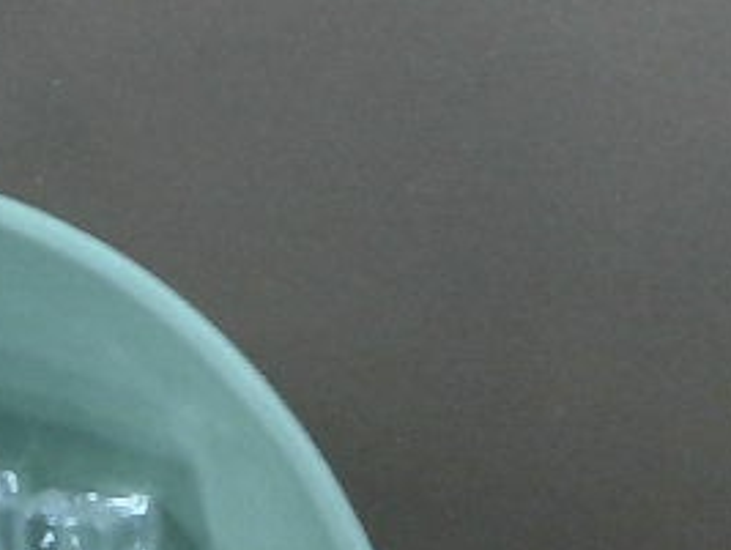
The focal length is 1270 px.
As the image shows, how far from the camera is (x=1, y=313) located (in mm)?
164

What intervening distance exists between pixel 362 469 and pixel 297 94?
0.186 ft

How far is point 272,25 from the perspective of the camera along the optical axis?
0.634 ft

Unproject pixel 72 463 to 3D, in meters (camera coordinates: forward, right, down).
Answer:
(0.183, -0.042, 0.028)

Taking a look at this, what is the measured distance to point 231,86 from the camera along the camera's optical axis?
19.3cm

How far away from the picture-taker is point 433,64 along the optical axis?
19.2 centimetres

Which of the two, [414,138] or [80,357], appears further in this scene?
[414,138]

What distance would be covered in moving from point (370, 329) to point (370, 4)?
0.05m

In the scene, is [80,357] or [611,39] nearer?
[80,357]

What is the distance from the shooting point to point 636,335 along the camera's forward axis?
19.0 centimetres

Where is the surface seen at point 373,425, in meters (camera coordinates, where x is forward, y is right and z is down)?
(0.190, 0.001, 0.022)

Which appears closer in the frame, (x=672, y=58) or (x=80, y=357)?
(x=80, y=357)

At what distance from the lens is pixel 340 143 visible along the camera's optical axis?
0.19 metres

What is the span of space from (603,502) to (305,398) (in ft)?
0.14

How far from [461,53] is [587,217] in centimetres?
3.0

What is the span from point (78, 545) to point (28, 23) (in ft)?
0.27

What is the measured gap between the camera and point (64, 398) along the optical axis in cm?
17.8

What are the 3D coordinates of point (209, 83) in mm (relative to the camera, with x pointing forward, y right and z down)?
(193, -24, -30)

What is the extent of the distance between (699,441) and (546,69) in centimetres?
5.7

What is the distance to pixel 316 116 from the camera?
7.58 inches

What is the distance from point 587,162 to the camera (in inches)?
7.53
